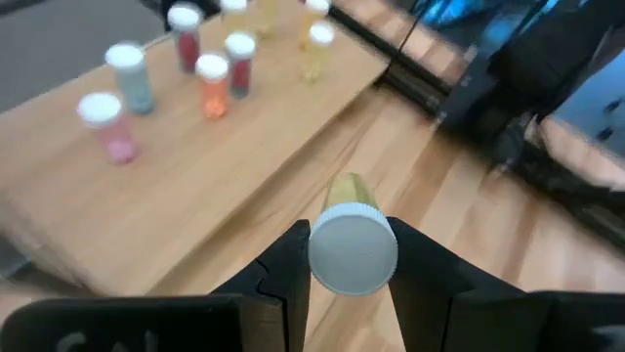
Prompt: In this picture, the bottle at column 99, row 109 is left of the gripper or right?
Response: left

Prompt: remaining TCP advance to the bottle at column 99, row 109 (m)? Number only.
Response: 0.127

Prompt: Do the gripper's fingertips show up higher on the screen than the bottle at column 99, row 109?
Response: no

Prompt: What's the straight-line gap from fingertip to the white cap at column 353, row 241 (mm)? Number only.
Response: 22

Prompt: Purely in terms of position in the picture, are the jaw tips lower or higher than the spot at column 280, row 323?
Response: higher

